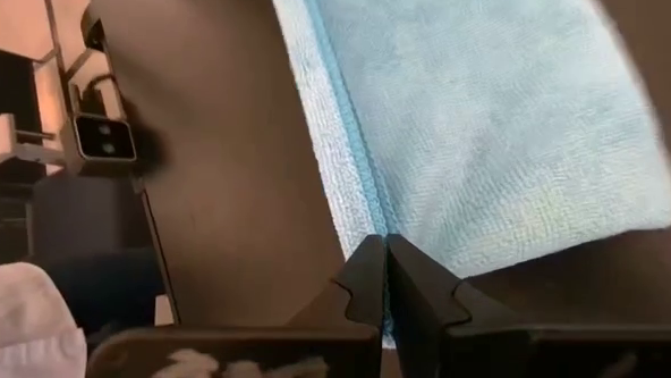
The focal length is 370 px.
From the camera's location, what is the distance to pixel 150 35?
329 millimetres

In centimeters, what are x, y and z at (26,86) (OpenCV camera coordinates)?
(-180.8, -59.8, 219.0)

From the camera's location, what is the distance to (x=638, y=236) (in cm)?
14.7

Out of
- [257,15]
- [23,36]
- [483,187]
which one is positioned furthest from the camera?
[23,36]

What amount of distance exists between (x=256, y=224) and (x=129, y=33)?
0.776 feet

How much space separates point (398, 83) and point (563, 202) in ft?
0.307

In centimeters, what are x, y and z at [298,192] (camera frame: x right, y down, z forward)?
(-2.3, 0.2, 23.6)

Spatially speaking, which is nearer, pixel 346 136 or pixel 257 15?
pixel 346 136

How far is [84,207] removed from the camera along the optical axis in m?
1.029

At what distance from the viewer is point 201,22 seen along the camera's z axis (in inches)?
11.58

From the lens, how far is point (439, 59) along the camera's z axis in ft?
0.595

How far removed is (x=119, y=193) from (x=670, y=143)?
3.469ft

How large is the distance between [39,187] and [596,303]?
4.784ft

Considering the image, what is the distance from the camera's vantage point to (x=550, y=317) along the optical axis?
162 millimetres

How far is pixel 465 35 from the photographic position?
17.9 centimetres

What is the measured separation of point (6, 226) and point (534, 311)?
1.591 meters

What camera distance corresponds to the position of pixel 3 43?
230.9cm

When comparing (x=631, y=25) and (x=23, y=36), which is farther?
(x=23, y=36)

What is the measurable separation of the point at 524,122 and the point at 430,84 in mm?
47

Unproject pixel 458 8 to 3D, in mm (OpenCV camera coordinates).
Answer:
(62, -91, 182)

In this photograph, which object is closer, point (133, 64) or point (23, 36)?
point (133, 64)

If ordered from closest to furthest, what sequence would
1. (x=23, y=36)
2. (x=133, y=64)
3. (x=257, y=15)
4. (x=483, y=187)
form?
(x=483, y=187) < (x=257, y=15) < (x=133, y=64) < (x=23, y=36)

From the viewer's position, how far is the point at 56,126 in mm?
2127
